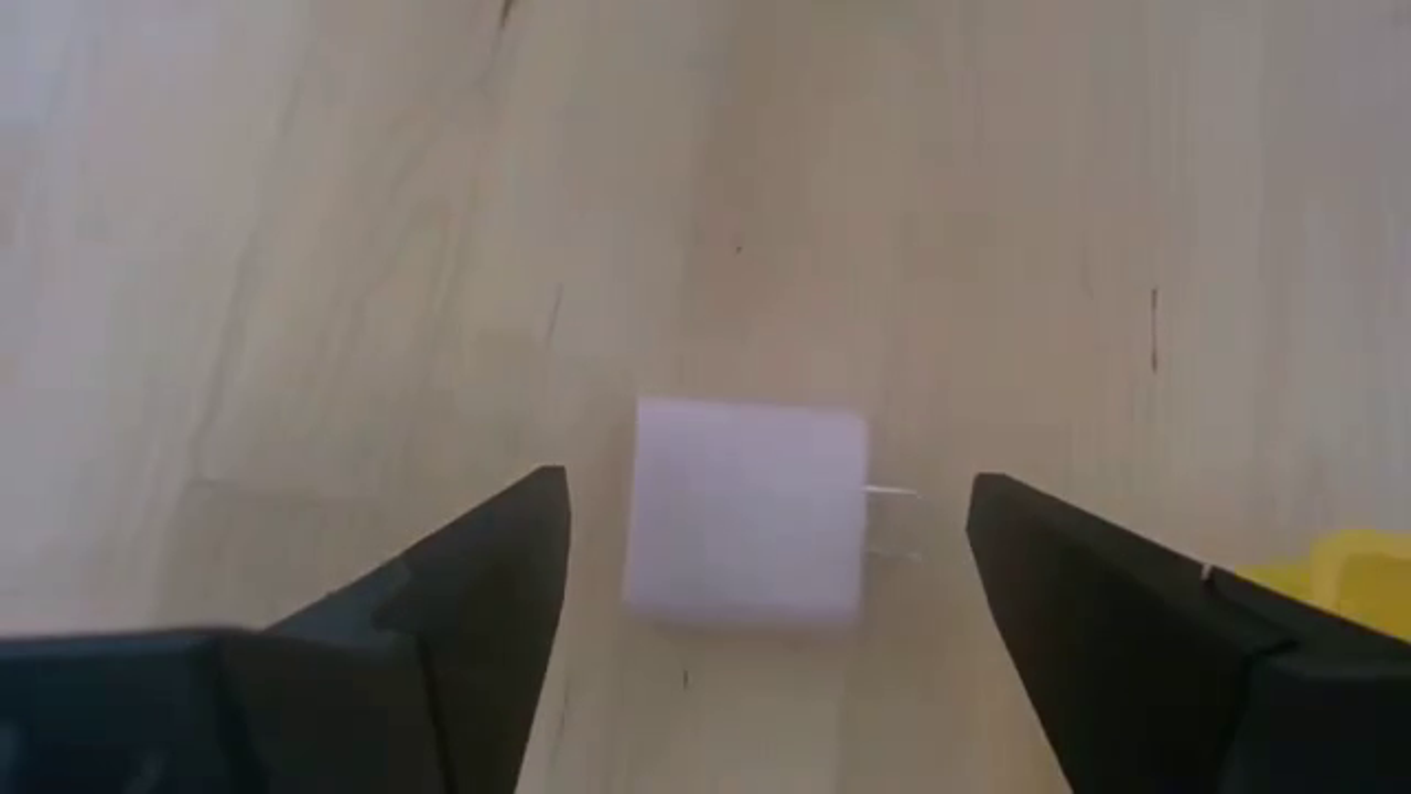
camera range to the small white block at pixel column 746, row 530 = 5.1in
the small white block at pixel column 746, row 530 measured width = 1.7in
